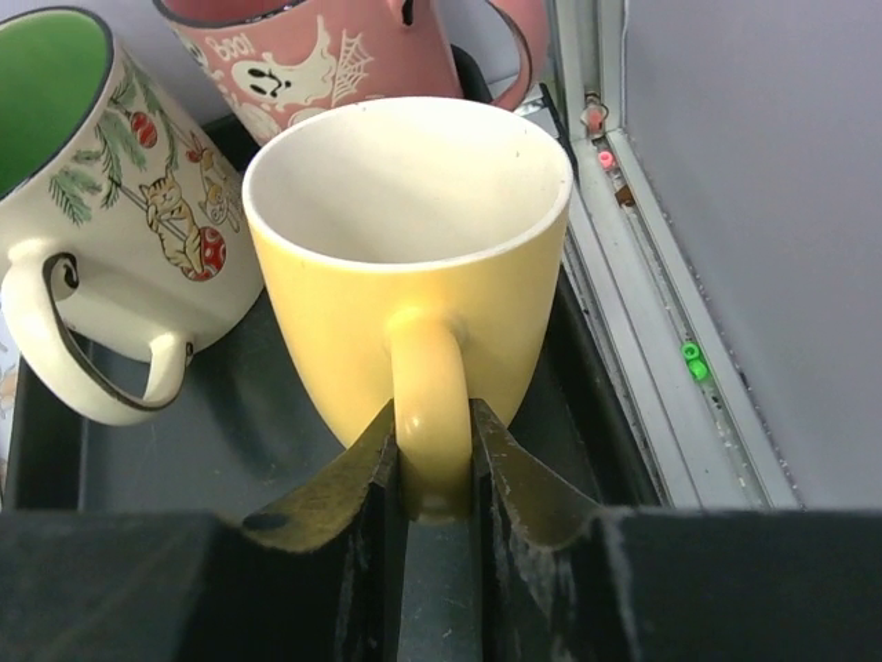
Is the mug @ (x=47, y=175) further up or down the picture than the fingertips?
up
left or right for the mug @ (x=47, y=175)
left
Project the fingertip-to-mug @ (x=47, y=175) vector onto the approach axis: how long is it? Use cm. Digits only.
7.2
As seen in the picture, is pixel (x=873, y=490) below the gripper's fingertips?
yes
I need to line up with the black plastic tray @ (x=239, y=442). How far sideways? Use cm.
left by 8.4
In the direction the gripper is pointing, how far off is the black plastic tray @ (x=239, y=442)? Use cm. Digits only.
4.4
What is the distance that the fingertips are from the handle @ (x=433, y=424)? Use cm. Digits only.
3.5
